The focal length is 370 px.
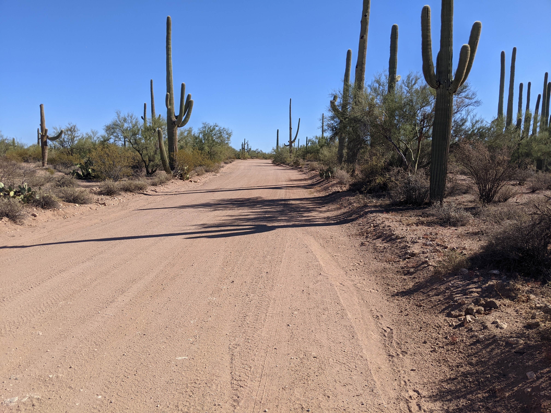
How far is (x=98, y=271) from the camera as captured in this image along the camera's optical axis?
20.3ft

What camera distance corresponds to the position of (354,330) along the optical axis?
4.38 m

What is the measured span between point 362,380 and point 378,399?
0.26 m

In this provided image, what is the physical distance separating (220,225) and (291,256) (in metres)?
3.37

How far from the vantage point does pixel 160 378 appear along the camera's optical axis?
3.34 meters

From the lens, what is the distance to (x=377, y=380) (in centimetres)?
345

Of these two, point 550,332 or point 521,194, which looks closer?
point 550,332

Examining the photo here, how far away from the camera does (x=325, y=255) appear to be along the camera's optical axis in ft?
24.8

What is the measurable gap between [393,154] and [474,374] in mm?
13254

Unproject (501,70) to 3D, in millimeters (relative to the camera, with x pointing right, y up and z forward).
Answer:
(17208, 10358, 28203)

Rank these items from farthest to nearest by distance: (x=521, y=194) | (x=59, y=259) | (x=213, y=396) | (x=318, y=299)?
(x=521, y=194) → (x=59, y=259) → (x=318, y=299) → (x=213, y=396)

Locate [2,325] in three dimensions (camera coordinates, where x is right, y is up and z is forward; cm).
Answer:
(-311, -136, 421)

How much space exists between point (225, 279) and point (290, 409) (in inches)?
123

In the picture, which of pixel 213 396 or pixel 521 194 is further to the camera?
pixel 521 194

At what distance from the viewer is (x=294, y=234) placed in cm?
929

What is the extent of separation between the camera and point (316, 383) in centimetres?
336

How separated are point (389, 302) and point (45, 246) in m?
6.86

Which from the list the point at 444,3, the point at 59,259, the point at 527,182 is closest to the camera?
the point at 59,259

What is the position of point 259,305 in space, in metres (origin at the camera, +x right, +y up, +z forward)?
(-0.21, -1.33, 4.99)

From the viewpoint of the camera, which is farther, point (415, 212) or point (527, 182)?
point (527, 182)

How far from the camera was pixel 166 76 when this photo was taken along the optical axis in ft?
74.6

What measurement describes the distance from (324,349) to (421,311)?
5.61 ft

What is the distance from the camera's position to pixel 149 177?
76.3 feet
